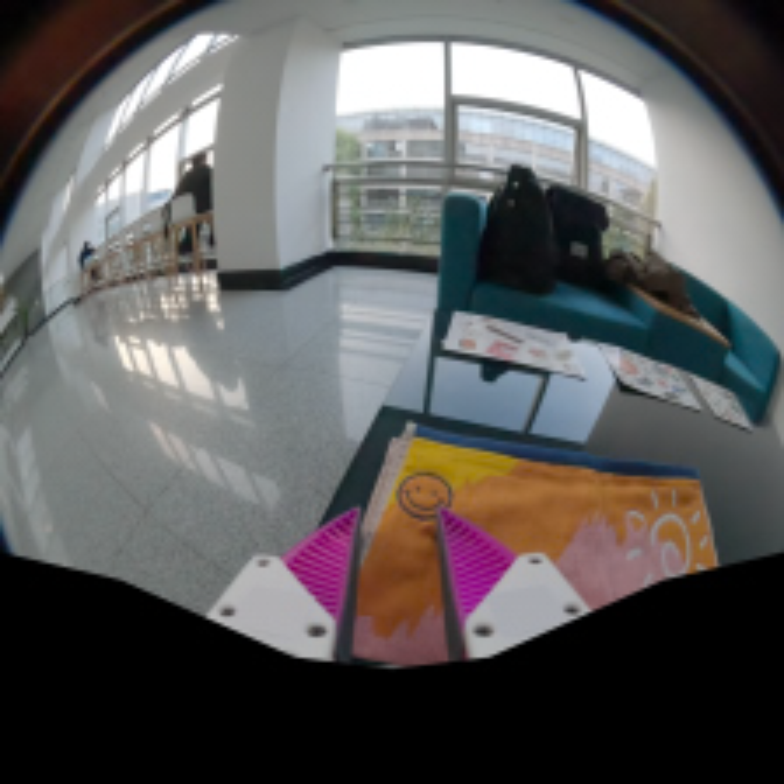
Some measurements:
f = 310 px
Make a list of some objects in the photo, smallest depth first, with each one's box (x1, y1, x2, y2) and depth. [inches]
1. orange cloth: [354, 438, 718, 665]; 6.5 in
2. printed paper sheet: [444, 312, 584, 378]; 18.1 in
3. black backpack: [480, 164, 556, 294]; 29.1 in
4. black backpack: [546, 186, 609, 287]; 37.1 in

